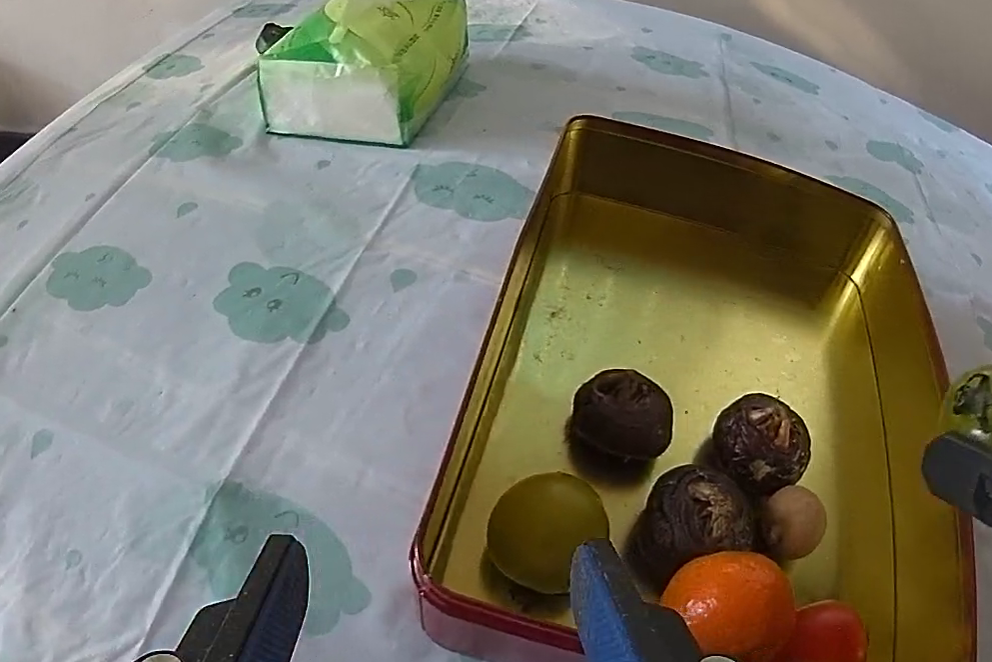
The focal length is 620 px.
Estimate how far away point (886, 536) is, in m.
0.19
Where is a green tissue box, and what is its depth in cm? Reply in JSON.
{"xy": [370, 65], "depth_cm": 29.9}
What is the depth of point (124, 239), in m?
0.29
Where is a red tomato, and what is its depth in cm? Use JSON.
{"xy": [829, 640], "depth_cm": 14.6}
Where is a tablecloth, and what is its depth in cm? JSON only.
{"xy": [115, 353], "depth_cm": 24.6}
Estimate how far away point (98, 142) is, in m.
0.36
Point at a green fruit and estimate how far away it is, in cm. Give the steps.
Location: (547, 530)
Edge pixels: (507, 580), (581, 479)
Span in the image = √((581 − 507)² + (580 − 479)²) = 125 px
True span ≈ 3.7 cm
Distance = focal length × true span ÷ span in the image = 620 × 3.7 ÷ 125 = 18.4 cm
